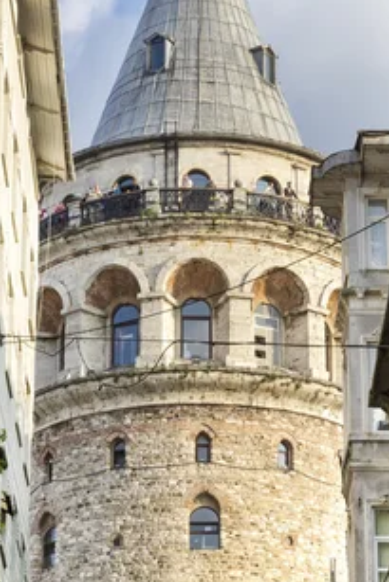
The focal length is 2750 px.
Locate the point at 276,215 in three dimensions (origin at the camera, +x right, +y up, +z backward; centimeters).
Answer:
(231, 215, -7781)

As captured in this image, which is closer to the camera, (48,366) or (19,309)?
(19,309)

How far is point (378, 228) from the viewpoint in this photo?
4559 centimetres

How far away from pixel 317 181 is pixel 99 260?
3190 cm

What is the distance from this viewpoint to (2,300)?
148 ft

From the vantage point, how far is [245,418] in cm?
7406

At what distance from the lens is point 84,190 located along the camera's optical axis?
3125 inches

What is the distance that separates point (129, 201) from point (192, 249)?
98.7 inches

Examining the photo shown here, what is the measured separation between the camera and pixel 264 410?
244 feet

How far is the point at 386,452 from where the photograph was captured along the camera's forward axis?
4581 centimetres

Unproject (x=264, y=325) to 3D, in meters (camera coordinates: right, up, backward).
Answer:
(1.96, -0.95, -76.75)

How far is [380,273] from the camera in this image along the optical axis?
45497 mm

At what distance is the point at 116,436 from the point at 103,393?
129 centimetres

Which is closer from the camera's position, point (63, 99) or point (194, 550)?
point (63, 99)

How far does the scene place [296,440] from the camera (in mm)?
74433

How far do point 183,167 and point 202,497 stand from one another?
1058 centimetres

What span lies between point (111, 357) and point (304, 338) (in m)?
5.34

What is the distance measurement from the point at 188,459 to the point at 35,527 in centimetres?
473

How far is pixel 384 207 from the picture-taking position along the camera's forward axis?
4515 cm

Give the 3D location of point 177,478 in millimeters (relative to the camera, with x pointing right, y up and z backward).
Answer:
(-455, -5003, -73186)

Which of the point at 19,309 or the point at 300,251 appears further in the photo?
the point at 300,251
